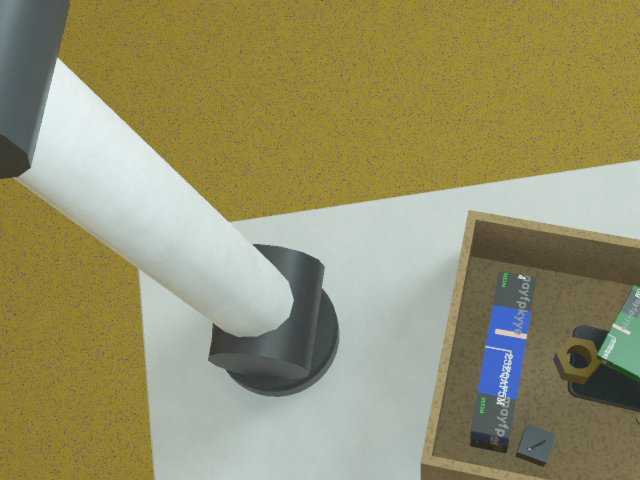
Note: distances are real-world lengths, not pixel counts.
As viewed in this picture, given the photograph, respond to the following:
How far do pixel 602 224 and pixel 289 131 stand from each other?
0.983 m

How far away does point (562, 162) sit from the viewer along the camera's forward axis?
6.783 ft

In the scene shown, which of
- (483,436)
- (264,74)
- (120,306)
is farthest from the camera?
(264,74)

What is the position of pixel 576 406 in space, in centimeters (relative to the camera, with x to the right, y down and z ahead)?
(27.0, 17.5, 117.8)

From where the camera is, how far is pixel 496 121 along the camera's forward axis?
210.6 centimetres

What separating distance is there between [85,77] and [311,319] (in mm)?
1247

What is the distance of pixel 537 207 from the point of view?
4.129 ft

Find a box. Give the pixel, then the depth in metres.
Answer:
(502, 362), 1.109 metres

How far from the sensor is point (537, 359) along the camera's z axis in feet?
3.931

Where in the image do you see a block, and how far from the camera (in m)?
(531,440), 1.140 m

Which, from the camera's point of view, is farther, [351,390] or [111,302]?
[111,302]

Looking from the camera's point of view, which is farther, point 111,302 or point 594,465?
point 111,302

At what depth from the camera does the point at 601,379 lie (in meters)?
1.116

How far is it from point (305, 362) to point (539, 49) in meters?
1.227

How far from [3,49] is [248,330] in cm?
48.5

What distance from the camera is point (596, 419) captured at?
117.2cm

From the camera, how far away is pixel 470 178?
2073mm

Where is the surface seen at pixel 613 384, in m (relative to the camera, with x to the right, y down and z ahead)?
(0.292, 0.144, 1.117)

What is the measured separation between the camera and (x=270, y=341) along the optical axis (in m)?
1.085
